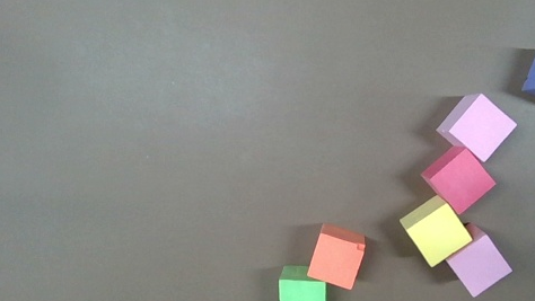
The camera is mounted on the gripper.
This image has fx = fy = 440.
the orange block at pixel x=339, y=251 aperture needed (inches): 2.3
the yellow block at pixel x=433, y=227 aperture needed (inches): 2.4
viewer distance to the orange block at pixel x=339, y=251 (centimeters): 55.1
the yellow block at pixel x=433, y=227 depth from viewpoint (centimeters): 54.8
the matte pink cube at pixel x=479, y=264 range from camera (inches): 21.6
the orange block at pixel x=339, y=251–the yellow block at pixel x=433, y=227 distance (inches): 4.8
